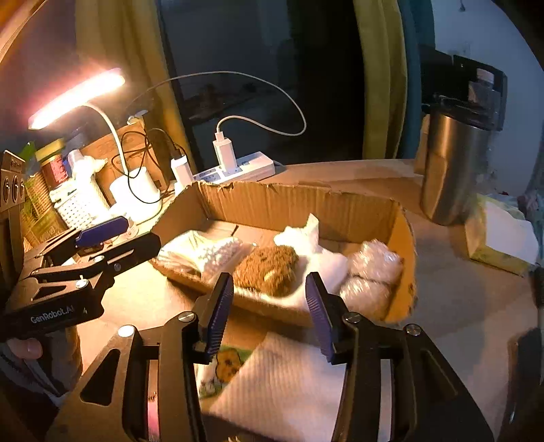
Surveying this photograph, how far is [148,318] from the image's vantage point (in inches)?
7.91

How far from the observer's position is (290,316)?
0.484 ft

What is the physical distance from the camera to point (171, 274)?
0.207 meters

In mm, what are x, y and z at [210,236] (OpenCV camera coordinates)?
(-80, 19, 279)

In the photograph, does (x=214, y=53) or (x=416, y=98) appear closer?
(x=214, y=53)

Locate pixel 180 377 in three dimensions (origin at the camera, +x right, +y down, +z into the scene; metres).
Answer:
(-0.026, 0.045, 0.044)

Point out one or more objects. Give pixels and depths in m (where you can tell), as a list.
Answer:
- open cardboard box (339, 210): 0.215 m
- yellow tissue pack (499, 244)
- white tissue pack (283, 384): 0.136 m
- steel tumbler (452, 166)

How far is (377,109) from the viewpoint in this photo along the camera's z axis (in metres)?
0.626

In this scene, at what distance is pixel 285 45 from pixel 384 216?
0.744 meters

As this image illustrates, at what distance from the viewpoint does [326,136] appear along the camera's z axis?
0.801 m

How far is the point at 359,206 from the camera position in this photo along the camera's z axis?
0.664ft

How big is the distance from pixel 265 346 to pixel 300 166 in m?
0.333

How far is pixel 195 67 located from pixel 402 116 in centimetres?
78.9

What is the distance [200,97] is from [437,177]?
0.637m

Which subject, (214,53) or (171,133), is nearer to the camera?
(171,133)

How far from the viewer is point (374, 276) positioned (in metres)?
0.151

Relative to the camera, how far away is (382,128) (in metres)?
0.672

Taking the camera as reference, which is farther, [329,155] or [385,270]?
[329,155]
